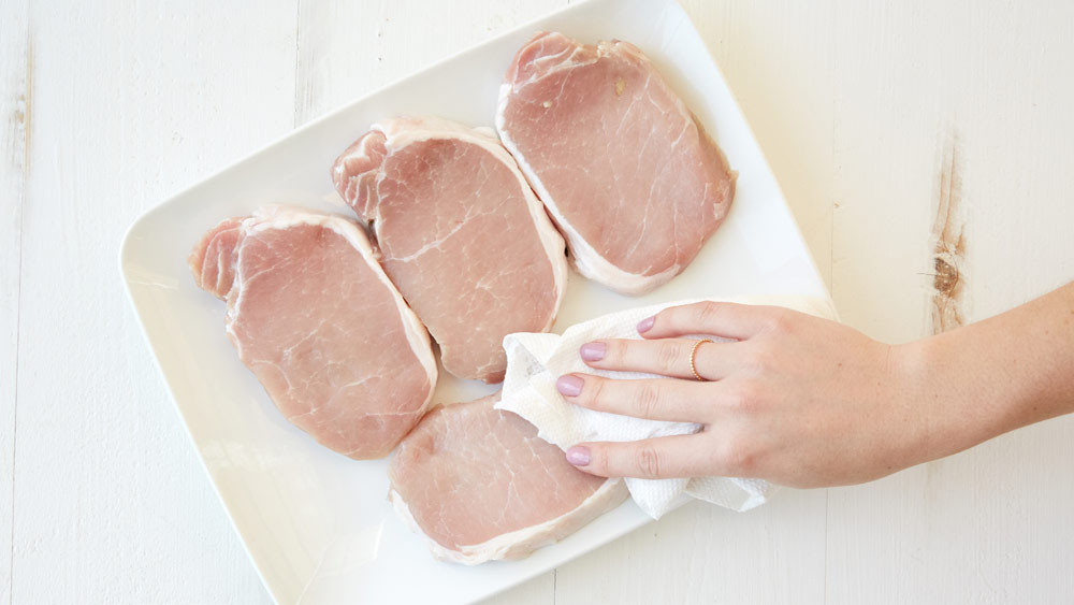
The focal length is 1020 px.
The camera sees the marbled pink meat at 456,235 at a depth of 0.517 meters.
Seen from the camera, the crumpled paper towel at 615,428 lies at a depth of 0.498 meters.
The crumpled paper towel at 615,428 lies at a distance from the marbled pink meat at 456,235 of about 0.125 meters.
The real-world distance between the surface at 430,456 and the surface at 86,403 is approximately 0.190 meters.
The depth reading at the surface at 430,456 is 0.524 meters.
